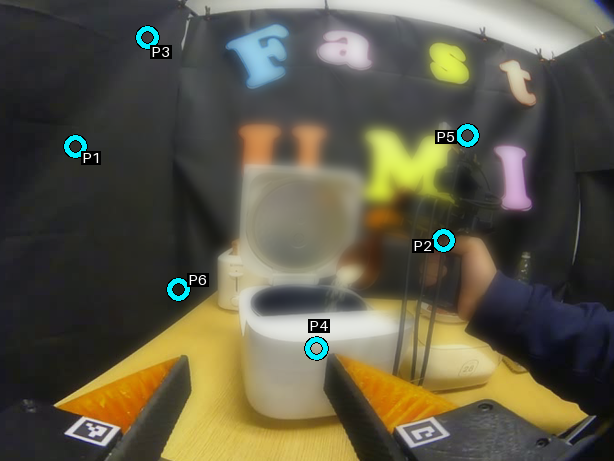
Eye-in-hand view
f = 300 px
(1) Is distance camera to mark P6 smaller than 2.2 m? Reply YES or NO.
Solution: YES.
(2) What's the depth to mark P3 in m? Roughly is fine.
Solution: 0.70
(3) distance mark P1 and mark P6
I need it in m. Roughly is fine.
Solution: 0.66
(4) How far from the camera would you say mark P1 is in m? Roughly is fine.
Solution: 0.58
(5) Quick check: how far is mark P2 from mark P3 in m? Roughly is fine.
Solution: 1.12
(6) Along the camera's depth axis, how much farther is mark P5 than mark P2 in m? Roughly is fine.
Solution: 0.61
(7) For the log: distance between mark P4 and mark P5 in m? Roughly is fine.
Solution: 1.03
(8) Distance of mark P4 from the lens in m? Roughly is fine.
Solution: 0.28
